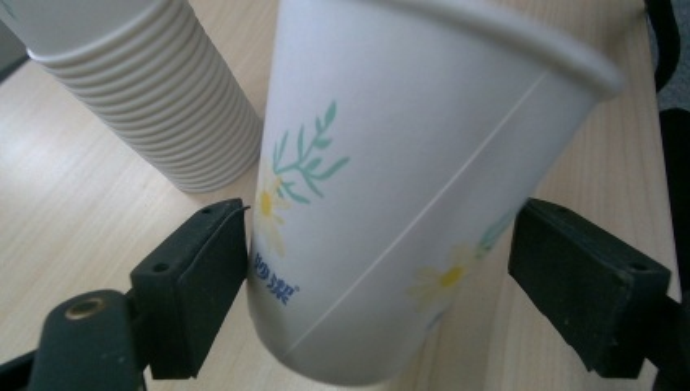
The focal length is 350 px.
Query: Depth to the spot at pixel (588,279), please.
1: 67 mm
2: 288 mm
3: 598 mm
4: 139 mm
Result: 1: 67 mm
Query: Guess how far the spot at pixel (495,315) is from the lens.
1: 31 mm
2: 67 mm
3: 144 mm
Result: 3: 144 mm
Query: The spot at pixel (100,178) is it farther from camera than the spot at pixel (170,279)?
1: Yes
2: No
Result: 1: Yes
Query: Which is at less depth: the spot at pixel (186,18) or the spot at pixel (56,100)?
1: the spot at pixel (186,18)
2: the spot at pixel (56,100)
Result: 1: the spot at pixel (186,18)
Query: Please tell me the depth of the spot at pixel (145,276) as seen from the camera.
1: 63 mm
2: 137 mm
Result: 1: 63 mm
